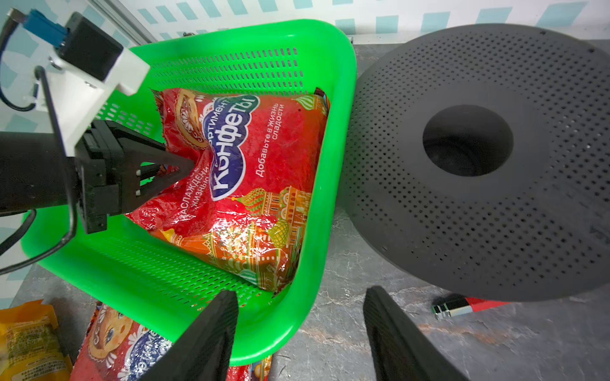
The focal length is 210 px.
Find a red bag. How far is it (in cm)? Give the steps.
Location: (232, 213)
Edges: (207, 262), (244, 95)
Size in pixels = √((244 - 207)² + (262 - 95)²) = 171 px
True size ≈ 18.2 cm
Distance = focal length · true size / size in pixels = 210 · 18.2 / 171 = 22.4 cm
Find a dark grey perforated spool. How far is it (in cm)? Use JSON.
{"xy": [505, 234], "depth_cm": 13.3}
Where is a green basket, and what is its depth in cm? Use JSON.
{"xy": [291, 57], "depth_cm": 22.7}
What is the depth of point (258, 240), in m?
0.200
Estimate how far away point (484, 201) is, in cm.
14.2
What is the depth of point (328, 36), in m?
0.193
